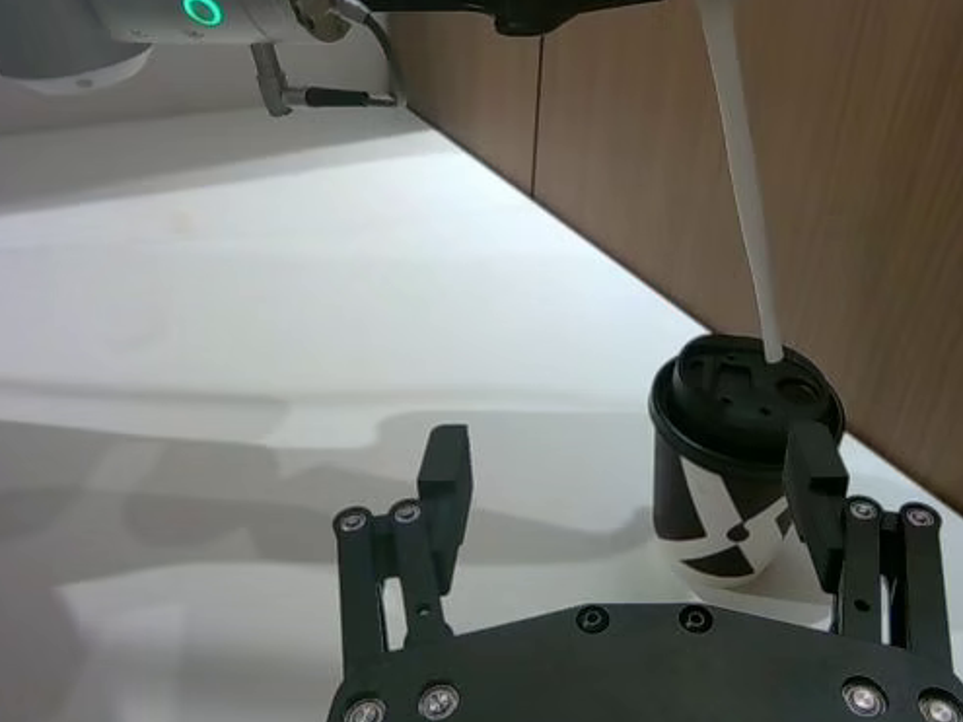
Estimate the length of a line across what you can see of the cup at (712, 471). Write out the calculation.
Physical span ≈ 11.0 cm
Edges: (667, 555), (771, 364)
Span in pixels = √((771 - 667)² + (555 - 364)²) = 217 px
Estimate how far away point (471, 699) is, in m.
0.107
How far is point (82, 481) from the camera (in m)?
0.418
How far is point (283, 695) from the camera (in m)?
0.326
